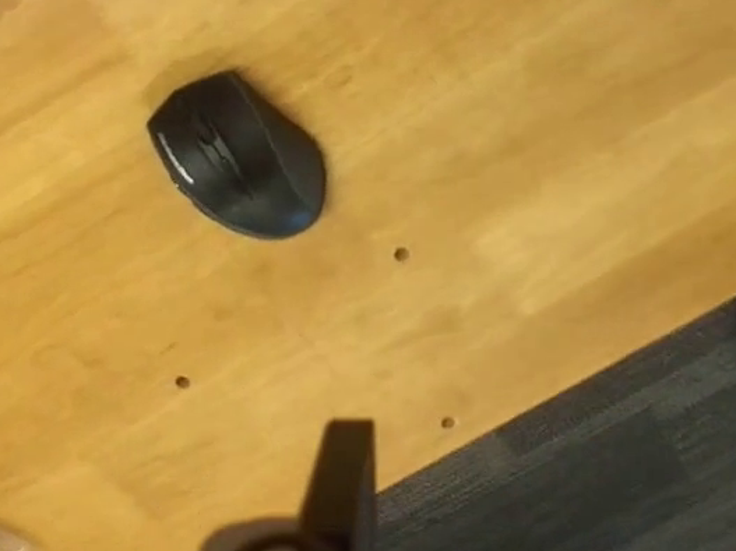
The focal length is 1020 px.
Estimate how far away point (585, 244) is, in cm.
63.3
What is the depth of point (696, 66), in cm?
58.0
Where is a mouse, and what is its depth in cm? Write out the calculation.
Location: (239, 154)
Edges: (168, 96), (312, 224)
Size in the image = sqrt((312 - 168)^2 + (224 - 96)^2) = 193 px
Actual size ≈ 10.1 cm
Depth = focal length * actual size / size in the image = 1020 * 10.1 / 193 = 53.4 cm
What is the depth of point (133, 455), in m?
0.66
